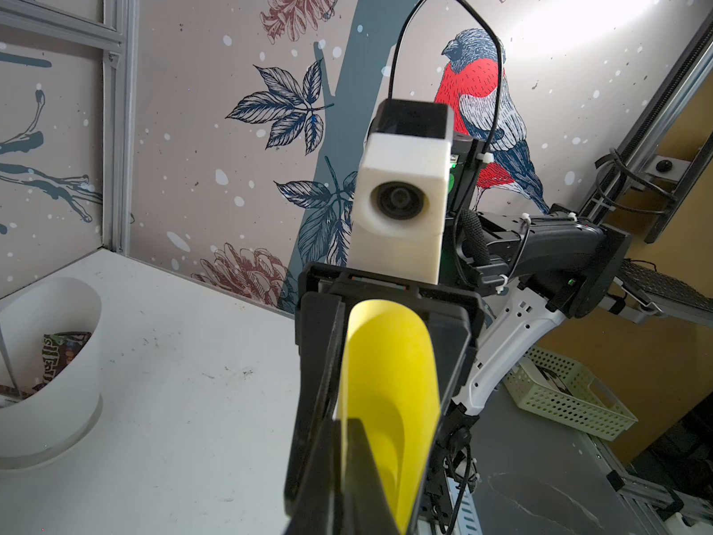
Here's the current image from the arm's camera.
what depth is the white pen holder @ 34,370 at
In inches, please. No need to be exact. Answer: 14 inches.
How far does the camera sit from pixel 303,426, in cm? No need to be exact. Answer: 11 centimeters.
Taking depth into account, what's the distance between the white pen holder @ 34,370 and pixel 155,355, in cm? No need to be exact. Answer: 17 centimeters.
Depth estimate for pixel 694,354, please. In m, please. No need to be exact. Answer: 0.93 meters.
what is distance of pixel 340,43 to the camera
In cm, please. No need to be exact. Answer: 57 centimeters.
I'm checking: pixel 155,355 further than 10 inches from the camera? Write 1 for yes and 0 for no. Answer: 1
